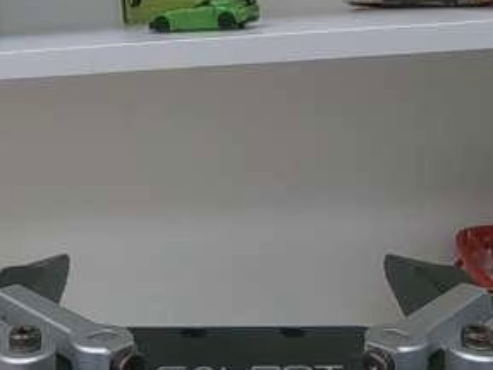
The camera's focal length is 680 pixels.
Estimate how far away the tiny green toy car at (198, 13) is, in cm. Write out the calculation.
Actual span ≈ 7.5 cm
Edges: (153, 16), (257, 11)
Apparent span = √((257 - 153)² + (16 - 11)²) = 104 px
Depth = focal length · actual span / apparent span = 680 · 7.5 / 104 = 49.0 cm
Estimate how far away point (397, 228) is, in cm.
69.6
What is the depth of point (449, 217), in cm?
69.2
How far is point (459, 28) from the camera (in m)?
0.42
